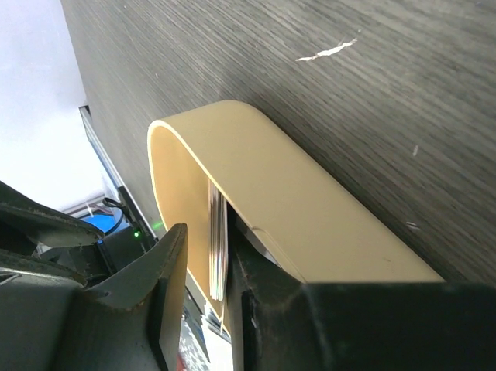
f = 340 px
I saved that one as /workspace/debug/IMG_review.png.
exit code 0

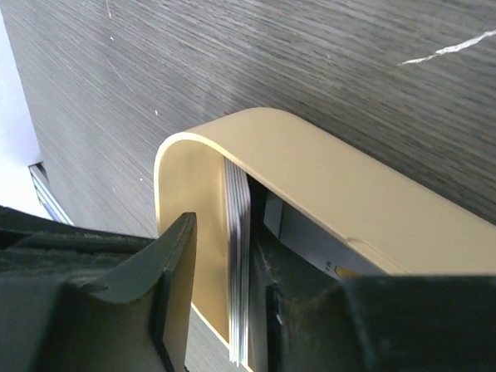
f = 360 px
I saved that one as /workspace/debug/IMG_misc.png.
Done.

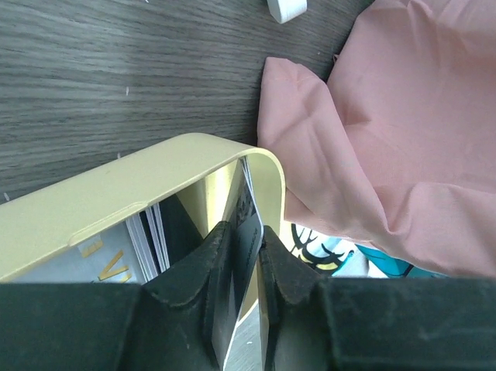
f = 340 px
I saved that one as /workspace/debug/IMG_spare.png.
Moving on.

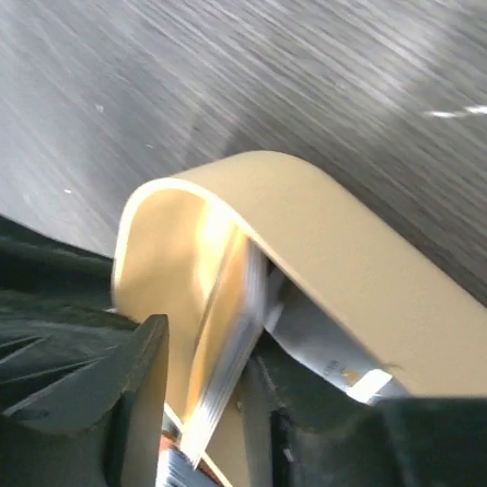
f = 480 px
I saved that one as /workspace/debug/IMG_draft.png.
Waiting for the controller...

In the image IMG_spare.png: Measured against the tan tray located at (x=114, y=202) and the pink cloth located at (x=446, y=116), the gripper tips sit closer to the tan tray.
